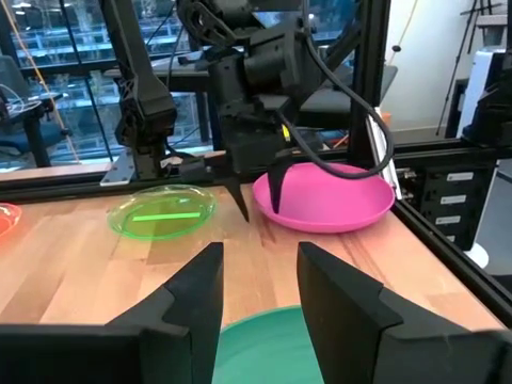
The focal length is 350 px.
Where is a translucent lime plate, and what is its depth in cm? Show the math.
Location: (165, 211)
Edge pixels: (108, 219), (214, 206)
Apparent span = √((214 - 108)² + (219 - 206)²) = 107 px
True span ≈ 15.9 cm
Distance = focal length × true span / apparent span = 350 × 15.9 / 107 = 52.0 cm
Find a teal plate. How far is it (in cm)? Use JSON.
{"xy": [265, 351], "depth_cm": 26.8}
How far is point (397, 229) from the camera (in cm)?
43.6
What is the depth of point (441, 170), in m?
0.583
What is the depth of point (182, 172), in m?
0.573
